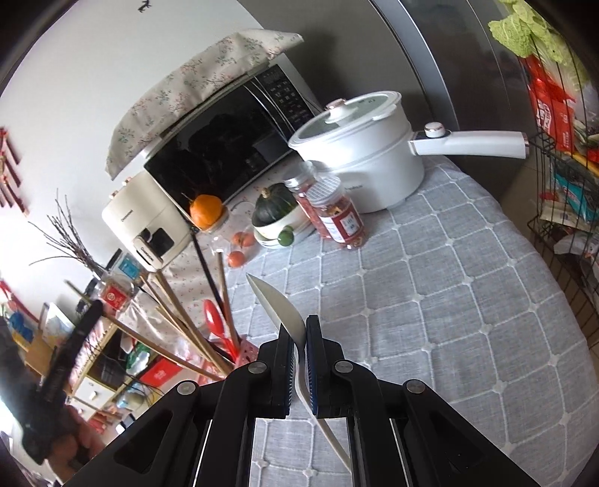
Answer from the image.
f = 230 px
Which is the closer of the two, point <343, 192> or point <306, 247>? point <343, 192>
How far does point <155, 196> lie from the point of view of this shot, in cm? 58.2 cm
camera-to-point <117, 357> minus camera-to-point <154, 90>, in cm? 42.0 cm
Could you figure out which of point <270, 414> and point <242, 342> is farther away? point <242, 342>
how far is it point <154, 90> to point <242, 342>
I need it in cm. 59.7 cm
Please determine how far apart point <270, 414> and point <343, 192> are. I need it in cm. 31.1 cm
